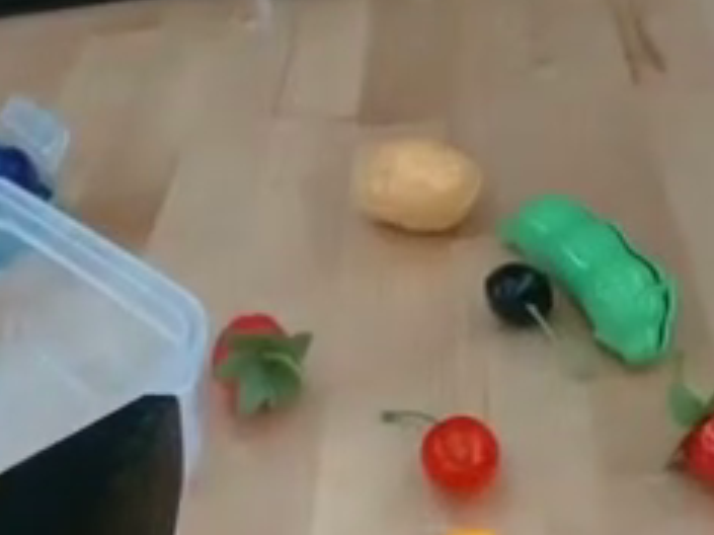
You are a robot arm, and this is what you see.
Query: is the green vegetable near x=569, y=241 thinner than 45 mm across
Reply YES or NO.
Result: YES
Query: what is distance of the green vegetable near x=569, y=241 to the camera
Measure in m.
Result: Close to 0.370 m.
